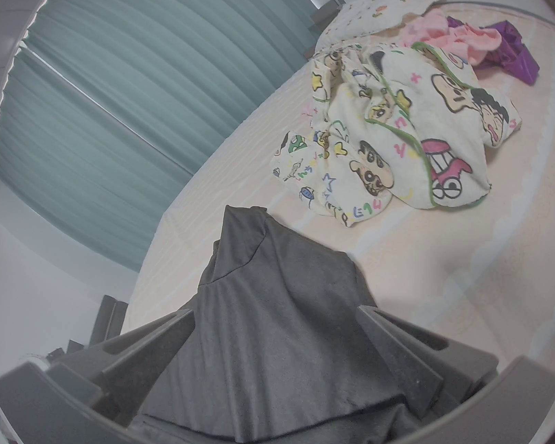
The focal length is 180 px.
The z-distance from the camera to the point at column 116, row 254 is one hundred seventy centimetres.
From the point at column 116, row 254 to the point at column 140, row 98 it is one hundred eighty-three centimetres.
The camera's distance to the point at column 140, row 98 is greater than its distance to the point at column 373, row 235 by seventy-eight centimetres.
